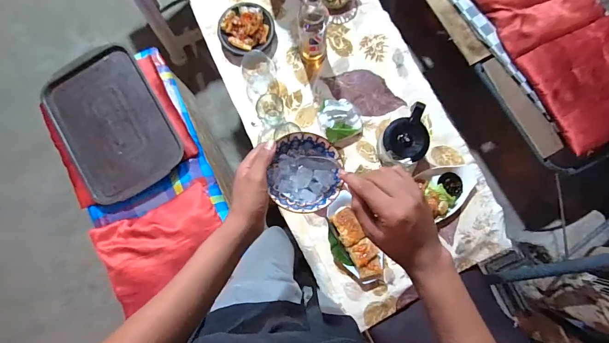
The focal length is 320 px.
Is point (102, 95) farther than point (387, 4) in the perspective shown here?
No

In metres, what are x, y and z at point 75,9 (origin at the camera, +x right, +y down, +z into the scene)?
(-1.027, -0.723, 1.419)

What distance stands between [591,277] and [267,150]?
52.16 inches

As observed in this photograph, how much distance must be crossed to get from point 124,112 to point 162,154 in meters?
0.17

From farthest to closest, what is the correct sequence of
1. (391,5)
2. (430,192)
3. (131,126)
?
(391,5) > (131,126) > (430,192)

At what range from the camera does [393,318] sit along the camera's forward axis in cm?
86.1

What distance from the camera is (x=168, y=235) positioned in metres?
0.86

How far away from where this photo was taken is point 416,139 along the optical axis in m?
0.79

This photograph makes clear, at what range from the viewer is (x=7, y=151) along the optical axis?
138.4 cm

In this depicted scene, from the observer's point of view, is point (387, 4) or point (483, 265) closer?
point (483, 265)

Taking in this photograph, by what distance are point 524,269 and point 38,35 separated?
2.25 m

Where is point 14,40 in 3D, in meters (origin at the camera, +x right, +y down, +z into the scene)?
(-1.332, -0.601, 1.457)

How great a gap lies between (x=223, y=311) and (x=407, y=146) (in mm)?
550

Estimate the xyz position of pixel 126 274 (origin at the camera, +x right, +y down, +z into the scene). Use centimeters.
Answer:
(-46.3, 26.9, 82.3)

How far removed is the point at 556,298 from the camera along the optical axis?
3.546 feet

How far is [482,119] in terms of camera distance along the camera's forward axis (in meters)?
1.43

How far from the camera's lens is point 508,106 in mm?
1022

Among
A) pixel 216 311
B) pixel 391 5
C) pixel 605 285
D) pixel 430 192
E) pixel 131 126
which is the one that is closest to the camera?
pixel 216 311

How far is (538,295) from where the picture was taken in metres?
1.14

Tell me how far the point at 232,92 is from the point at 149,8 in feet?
1.67

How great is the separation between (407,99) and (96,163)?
903 millimetres

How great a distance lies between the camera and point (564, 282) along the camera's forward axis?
109.6 cm

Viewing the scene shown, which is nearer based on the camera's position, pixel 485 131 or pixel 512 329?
pixel 512 329
